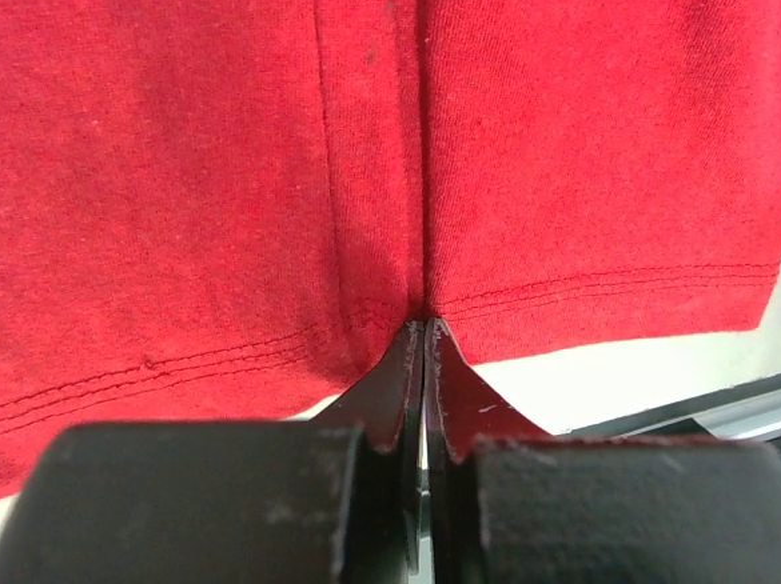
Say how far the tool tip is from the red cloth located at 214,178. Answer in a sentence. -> The distance separating the red cloth located at 214,178 from the fingertips is 71 millimeters.
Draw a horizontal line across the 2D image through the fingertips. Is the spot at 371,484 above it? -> No.
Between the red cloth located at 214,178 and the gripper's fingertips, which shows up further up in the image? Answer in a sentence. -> The red cloth located at 214,178 is further up in the image.
